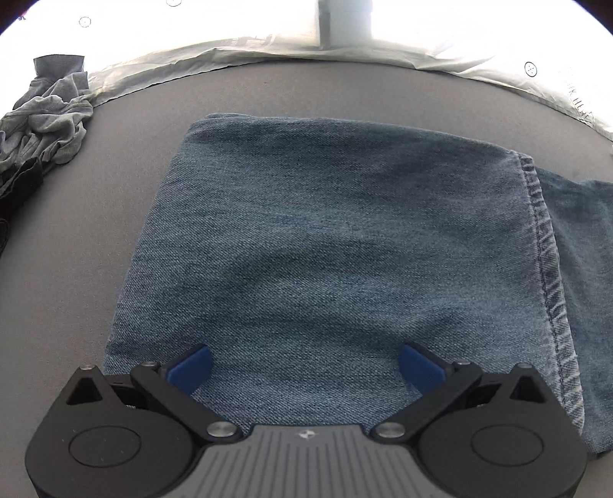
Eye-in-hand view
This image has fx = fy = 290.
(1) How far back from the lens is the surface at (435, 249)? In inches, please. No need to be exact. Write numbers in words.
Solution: seven inches
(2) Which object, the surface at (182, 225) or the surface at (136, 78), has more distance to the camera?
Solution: the surface at (136, 78)
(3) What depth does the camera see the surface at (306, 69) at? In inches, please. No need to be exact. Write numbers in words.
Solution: twelve inches
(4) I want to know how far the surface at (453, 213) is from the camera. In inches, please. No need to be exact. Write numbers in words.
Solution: seven inches
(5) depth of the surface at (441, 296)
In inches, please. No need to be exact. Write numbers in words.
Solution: six inches
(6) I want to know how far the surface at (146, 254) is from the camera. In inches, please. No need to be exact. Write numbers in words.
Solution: seven inches
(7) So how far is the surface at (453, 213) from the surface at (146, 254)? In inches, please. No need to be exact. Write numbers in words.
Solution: eight inches
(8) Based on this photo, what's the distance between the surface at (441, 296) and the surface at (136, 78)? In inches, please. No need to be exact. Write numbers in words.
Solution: twenty-two inches
